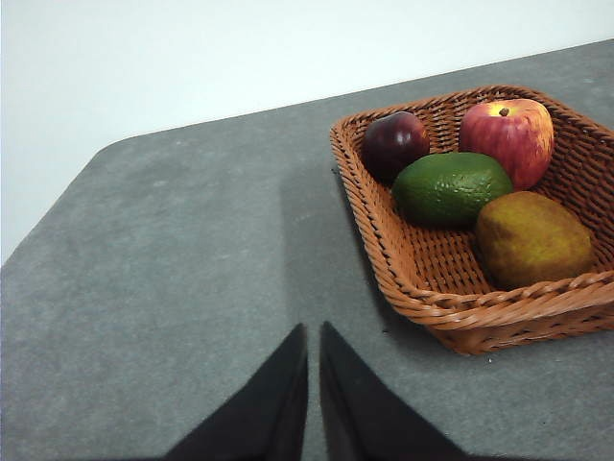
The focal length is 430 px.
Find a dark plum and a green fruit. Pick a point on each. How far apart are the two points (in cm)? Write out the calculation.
Dark plum: pixel (393, 144), depth ≈ 37.9 cm
Green fruit: pixel (451, 187), depth ≈ 30.7 cm
Difference across the image ≈ 5.2 cm
Depth difference = 37.9 - 30.7 = 7.2 cm
Straight-line distance = sqrt(difference across the image^2 + depth difference^2) = sqrt(5.2^2 + 7.2^2) = 8.9 cm
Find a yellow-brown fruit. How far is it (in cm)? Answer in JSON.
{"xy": [532, 239], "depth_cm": 24.6}
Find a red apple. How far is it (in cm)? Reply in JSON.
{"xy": [508, 134], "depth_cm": 32.6}
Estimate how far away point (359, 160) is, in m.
0.394
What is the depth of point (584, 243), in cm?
24.1
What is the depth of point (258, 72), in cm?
67.6
